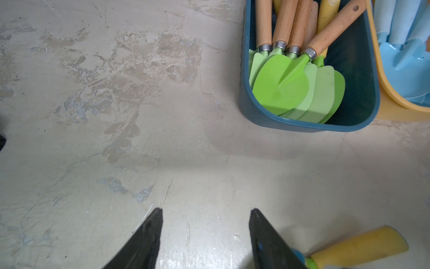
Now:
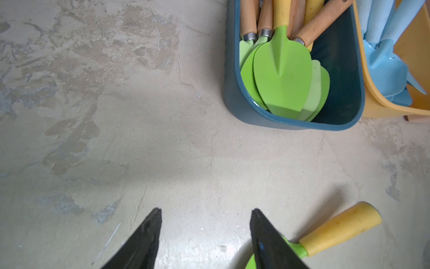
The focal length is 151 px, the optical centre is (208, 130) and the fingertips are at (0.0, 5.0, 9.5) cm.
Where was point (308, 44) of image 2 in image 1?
[319, 52]
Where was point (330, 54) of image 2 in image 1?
[347, 59]
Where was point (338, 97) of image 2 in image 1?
[355, 99]
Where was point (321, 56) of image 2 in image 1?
[337, 61]
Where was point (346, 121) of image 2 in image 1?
[359, 121]
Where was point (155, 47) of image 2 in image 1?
[182, 65]
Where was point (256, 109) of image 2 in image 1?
[263, 112]
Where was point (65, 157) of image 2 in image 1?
[116, 150]
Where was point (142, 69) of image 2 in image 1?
[172, 83]
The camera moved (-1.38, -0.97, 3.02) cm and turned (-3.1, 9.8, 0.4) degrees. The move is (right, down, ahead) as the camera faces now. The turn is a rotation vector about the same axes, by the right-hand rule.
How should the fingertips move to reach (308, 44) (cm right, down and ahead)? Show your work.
Same point in image 1: (319, 52)
Lens distortion: small
Without the rotation = (319, 52) rotated by (3.1, -9.8, -0.4) degrees = (285, 49)
Shift in x = 285 - 308 = -23 px
Pixels from centre = 285 - 208 = 77 px
Depth = (focal length × move right - pixels from centre × move ahead) / shift = (151 × (-1.38) - 77 × 3.02) / (-23) = (-208.38 - 232.54) / (-23) = -440.92 / (-23) = 19.2 cm
Right of the camera ≈ 12.7 cm
Down from the camera ≈ -10.3 cm
From the fingertips = (right, down, depth) - fingertips = (12.7, -10.3, 19.2) - (0.0, 5.0, 9.5) = (12.7, -15.3, 9.7) cm
Between the fingers? no
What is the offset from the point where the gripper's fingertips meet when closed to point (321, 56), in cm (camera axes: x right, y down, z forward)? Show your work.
Same point in image 1: (337, 61)
Lens distortion: small
Without the rotation = (337, 61) rotated by (3.1, -9.8, -0.4) degrees = (300, 59)
Shift in x = 300 - 321 = -21 px
Pixels from centre = 300 - 208 = 92 px
Depth = (focal length × move right - pixels from centre × move ahead) / shift = (151 × (-1.38) - 92 × 3.02) / (-21) = (-208.38 - 277.84) / (-21) = -486.22 / (-21) = 23.2 cm
Right of the camera ≈ 17.4 cm
Down from the camera ≈ -10.7 cm
From the fingertips = (right, down, depth) - fingertips = (17.4, -10.7, 23.2) - (0.0, 5.0, 9.5) = (17.4, -15.7, 13.7) cm
Between the fingers? no
